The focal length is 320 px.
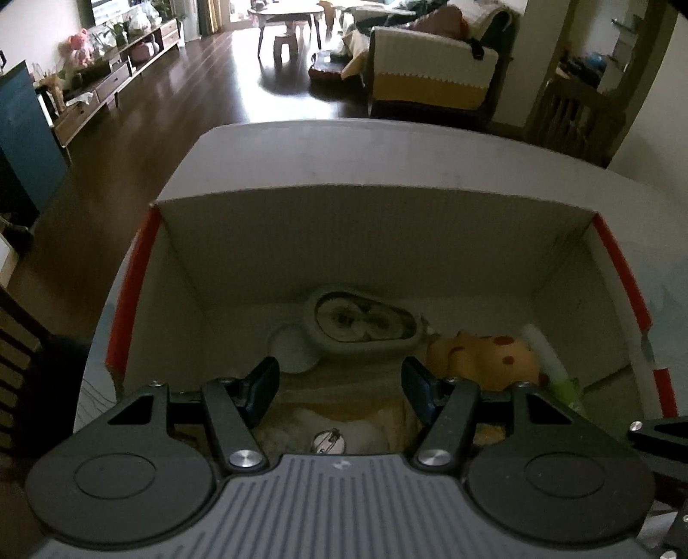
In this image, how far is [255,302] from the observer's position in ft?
0.77

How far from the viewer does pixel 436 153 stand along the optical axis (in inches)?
14.30

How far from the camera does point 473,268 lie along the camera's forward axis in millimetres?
219

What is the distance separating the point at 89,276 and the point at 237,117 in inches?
51.40

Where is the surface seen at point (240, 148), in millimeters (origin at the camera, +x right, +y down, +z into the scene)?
(-122, -167, 350)

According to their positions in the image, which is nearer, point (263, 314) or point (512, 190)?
point (263, 314)

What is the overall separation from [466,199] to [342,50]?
2.60 metres

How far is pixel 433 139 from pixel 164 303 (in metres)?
0.37

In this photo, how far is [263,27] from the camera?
2161mm

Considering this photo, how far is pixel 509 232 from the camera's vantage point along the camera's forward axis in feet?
0.62

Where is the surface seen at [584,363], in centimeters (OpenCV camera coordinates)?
(17.6, 5.5, 17.9)

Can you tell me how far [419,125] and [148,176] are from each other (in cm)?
157.6

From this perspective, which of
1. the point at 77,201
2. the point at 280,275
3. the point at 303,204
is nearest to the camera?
the point at 303,204

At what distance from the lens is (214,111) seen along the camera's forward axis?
1.80 metres

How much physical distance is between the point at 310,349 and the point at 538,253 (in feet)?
0.59

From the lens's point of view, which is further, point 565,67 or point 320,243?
point 565,67

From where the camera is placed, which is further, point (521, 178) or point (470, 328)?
point (521, 178)

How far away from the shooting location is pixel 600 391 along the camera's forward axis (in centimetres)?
15.9

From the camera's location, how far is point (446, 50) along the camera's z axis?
128.5 cm

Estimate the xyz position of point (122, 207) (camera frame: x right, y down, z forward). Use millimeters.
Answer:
(-1090, -396, 1304)

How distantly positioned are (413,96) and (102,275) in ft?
5.90

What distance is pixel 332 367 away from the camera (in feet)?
0.69

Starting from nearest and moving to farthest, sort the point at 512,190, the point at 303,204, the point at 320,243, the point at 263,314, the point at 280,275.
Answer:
the point at 303,204 → the point at 320,243 → the point at 280,275 → the point at 263,314 → the point at 512,190
